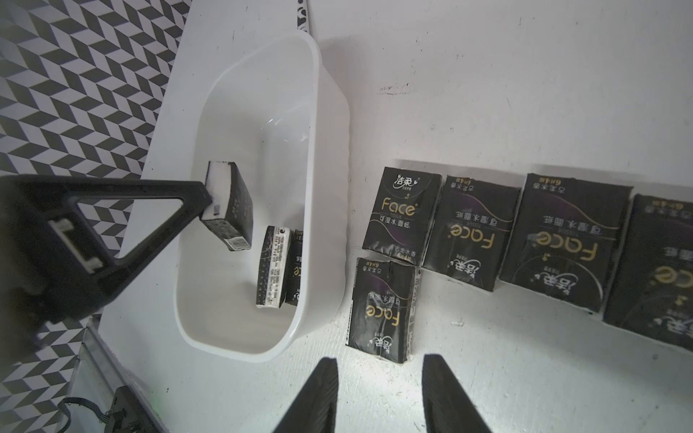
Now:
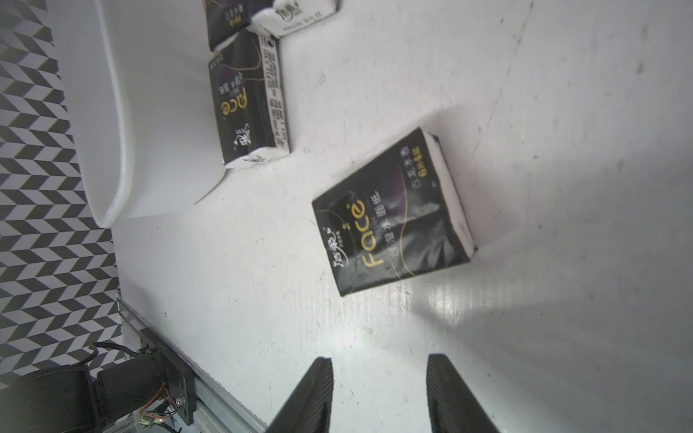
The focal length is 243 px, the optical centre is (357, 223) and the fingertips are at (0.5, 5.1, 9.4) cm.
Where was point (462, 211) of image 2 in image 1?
out of view
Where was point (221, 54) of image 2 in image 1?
[378, 264]
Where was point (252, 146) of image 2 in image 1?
[389, 356]
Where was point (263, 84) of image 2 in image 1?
[409, 309]
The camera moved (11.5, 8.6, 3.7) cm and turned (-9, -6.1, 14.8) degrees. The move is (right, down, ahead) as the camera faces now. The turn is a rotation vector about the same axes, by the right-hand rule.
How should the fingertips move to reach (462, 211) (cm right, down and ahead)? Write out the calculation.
Same point in image 1: out of view, so can't triangulate
Depth ~ 9.3 cm
Right of the camera = (x - centre x) * depth / focal length = (462 - 357) * 9.3 / 243 = 4.0 cm
Down from the camera = (y - centre y) * depth / focal length = (211 - 223) * 9.3 / 243 = -0.5 cm
From the fingertips = (right, down, depth) - fingertips = (4.0, -0.5, 9.3) - (0.5, 5.1, 9.4) = (3.5, -5.6, -0.1) cm
Between the fingers? no
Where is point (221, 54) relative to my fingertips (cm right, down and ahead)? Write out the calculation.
Same point in image 1: (378, 264)
Lens distortion: small
With the camera's turn undone = (378, 264) rotated by (9, 6.1, -14.8) degrees = (409, 216)
Parallax in x = 409 - 221 = 188 px
Pixels from centre = 409 - 357 = 52 px
Depth = (focal length * move right - pixels from centre * move ahead) / parallax = (243 * 11.5 - 52 * 3.7) / 188 = (2794.5 - 192.4) / 188 = 2602.1 / 188 = 13.8 cm
Right of the camera ~ -7.8 cm
Down from the camera ~ -9.0 cm
From the fingertips = (right, down, depth) - fingertips = (-7.8, -9.0, 13.8) - (0.5, 5.1, 9.4) = (-8.3, -14.1, 4.4) cm
Between the fingers? no
